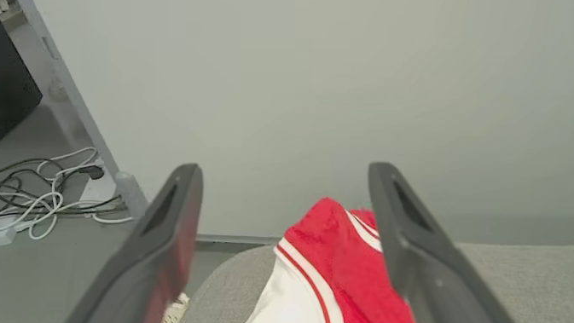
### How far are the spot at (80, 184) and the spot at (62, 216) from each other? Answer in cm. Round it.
10 cm.

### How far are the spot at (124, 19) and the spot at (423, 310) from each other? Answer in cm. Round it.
56 cm.

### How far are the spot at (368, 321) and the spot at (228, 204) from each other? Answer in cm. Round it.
48 cm.

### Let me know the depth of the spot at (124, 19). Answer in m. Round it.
0.54 m.

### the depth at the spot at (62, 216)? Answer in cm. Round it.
109 cm.

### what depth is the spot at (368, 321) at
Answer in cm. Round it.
28 cm.

